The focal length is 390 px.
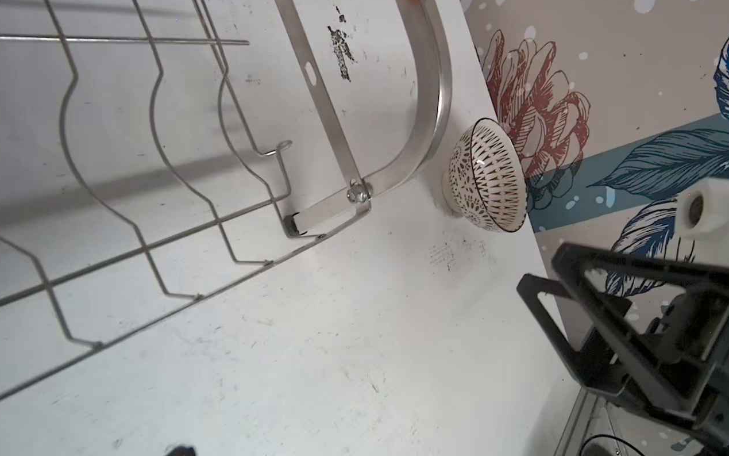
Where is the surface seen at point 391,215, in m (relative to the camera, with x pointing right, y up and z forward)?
(0.026, 0.010, 0.356)

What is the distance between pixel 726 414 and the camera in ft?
0.533

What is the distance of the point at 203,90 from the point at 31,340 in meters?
0.155

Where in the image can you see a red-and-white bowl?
[486,184]

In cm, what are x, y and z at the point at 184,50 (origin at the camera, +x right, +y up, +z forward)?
(-11.0, 10.2, 25.0)

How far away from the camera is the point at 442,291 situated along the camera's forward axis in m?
0.384

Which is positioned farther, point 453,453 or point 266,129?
point 453,453

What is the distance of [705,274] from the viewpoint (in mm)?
168

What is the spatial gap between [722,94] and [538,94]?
219 mm

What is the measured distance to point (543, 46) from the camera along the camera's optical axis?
0.564m

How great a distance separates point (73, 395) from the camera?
0.589 ft

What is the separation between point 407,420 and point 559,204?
1.451ft

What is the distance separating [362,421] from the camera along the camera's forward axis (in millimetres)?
282

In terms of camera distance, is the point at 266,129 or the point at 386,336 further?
the point at 386,336

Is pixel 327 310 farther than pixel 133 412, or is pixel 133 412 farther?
pixel 327 310

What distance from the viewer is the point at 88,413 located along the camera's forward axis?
0.181m

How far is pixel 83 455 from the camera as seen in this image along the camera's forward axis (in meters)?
0.177

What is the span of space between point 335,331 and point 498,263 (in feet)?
0.890
